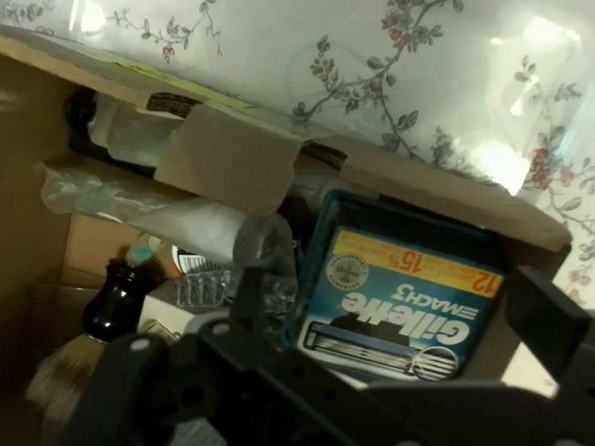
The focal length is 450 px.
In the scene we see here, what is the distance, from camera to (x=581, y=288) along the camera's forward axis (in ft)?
0.896

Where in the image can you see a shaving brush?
[111,309]

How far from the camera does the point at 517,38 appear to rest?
0.254m

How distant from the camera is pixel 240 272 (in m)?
0.237

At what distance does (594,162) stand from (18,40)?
0.302 m

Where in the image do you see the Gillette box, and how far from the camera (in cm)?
[400, 298], 22.8 cm

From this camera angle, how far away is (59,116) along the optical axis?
278 millimetres

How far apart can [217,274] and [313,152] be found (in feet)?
0.275

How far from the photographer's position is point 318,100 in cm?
28.0

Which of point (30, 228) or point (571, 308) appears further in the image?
point (30, 228)

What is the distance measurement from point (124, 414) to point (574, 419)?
80 mm

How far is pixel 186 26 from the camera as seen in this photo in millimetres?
285

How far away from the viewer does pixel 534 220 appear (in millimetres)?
193

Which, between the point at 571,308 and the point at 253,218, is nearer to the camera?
the point at 571,308

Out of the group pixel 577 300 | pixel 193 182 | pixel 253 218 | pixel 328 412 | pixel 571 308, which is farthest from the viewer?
pixel 577 300

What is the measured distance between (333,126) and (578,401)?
0.223 meters

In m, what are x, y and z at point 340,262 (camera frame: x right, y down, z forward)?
(0.021, 0.020, 0.223)

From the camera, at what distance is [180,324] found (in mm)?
286

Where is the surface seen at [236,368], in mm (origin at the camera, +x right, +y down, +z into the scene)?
(-13, 32, 99)
